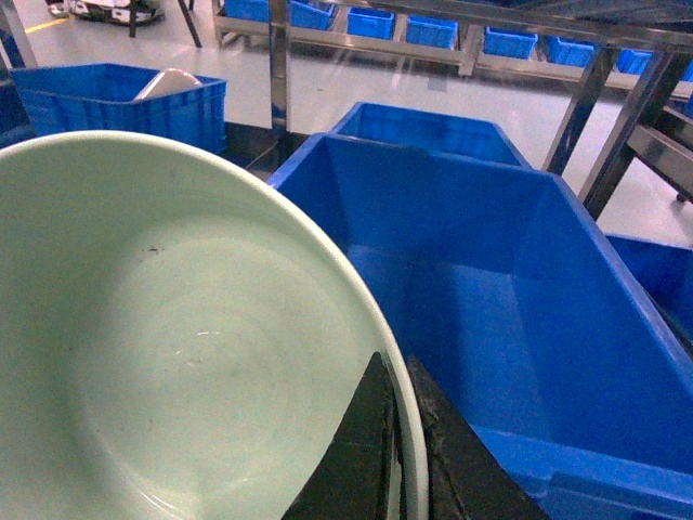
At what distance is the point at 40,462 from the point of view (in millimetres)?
112

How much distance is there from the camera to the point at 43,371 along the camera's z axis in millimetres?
114

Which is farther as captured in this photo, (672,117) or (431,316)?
(672,117)

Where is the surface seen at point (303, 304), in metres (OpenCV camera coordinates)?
(-0.013, 0.009, 0.108)

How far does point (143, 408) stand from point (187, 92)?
0.884 m

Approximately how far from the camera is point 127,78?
1.051 m

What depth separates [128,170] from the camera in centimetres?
8.8

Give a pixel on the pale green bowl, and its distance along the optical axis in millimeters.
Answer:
(184,347), 118 millimeters

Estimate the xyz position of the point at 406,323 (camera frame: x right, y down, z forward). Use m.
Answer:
(0.065, 0.069, 0.566)

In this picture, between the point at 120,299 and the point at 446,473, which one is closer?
the point at 446,473

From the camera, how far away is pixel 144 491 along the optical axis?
11.8 centimetres

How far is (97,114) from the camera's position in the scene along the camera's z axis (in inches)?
27.12

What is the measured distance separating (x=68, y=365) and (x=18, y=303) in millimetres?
21

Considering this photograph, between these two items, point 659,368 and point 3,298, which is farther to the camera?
point 659,368

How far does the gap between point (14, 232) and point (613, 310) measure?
0.403 metres

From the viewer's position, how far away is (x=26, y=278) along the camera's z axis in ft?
0.347

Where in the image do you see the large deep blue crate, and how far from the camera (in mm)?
(509,313), 604 mm

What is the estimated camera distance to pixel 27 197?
3.54 inches

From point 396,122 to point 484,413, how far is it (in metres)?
0.733
